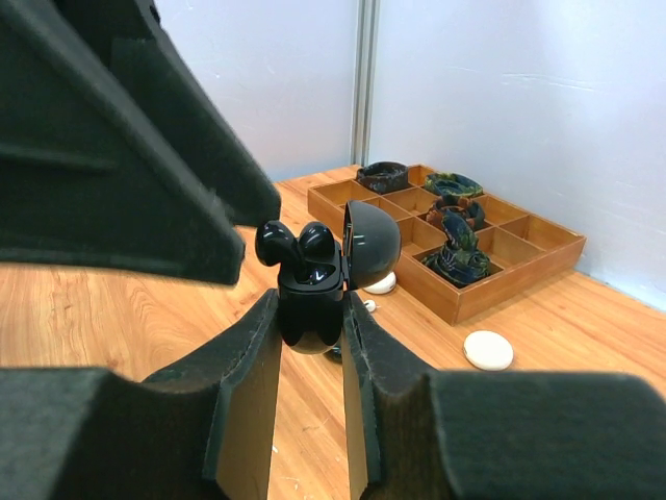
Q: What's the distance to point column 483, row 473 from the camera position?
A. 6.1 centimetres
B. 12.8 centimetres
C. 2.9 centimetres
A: C
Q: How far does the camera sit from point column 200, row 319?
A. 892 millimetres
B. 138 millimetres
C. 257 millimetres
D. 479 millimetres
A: D
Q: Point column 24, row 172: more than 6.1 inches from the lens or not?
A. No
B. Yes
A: A
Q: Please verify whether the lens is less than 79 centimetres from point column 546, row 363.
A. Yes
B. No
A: A
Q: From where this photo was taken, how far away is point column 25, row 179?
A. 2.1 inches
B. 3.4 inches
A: B
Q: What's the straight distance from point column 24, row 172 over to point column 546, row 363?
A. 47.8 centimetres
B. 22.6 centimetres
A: A
